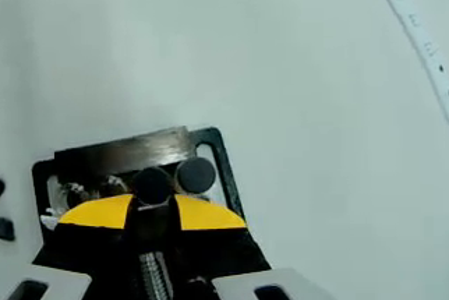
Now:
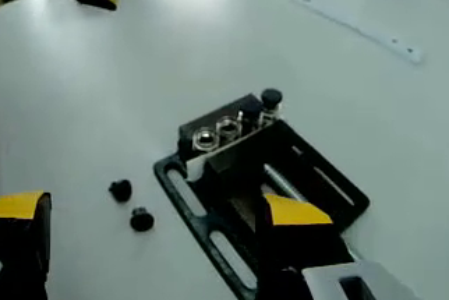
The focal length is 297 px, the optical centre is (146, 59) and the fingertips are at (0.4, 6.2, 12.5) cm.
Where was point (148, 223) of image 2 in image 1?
[8, 233]
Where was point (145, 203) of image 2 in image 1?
[13, 207]
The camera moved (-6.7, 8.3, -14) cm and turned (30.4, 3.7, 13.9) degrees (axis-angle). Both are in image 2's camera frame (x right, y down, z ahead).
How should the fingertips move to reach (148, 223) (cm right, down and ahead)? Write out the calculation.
In image 1: (8, 233)
Lens distortion: too large to triangulate
Depth by eye ≈ 20.6 cm
Right of the camera ≈ 0.1 cm
Down from the camera ≈ 12.7 cm
From the fingertips = (right, down, depth) - fingertips = (0.1, 12.7, 20.6) - (0.4, 6.2, 12.5) = (-0.3, 6.5, 8.1) cm
Between the fingers? no
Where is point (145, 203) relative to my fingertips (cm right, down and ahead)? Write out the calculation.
In image 1: (13, 207)
Lens distortion: too large to triangulate
Depth by eye ≈ 23.1 cm
Right of the camera ≈ -0.1 cm
Down from the camera ≈ 12.1 cm
From the fingertips = (right, down, depth) - fingertips = (-0.1, 12.1, 23.1) - (0.4, 6.2, 12.5) = (-0.5, 5.9, 10.6) cm
Between the fingers? no
